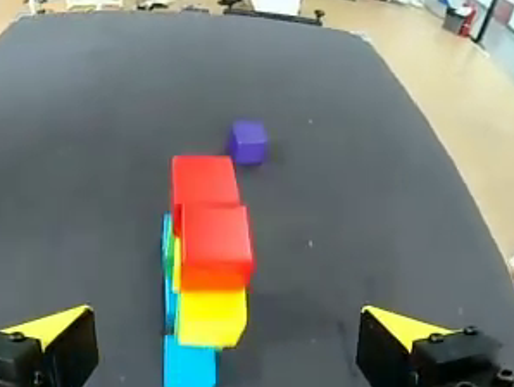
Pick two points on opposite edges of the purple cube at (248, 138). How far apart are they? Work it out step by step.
Real size ≈ 4.4 cm
Opposite edges: (248, 120), (248, 164)
Apparent size = 164 − 120 = 44 px
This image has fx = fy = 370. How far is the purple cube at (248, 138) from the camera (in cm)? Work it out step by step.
Distance from the camera = focal length × real size ÷ apparent size = 370 × 4.4 ÷ 44 = 37.0 cm
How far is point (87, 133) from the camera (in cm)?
35.8
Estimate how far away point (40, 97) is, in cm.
39.1
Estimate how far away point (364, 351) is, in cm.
9.4
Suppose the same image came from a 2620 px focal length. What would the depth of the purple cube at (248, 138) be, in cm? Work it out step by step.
Distance from the camera = focal length × real size ÷ apparent size = 2620 × 4.4 ÷ 44 = 262.0 cm
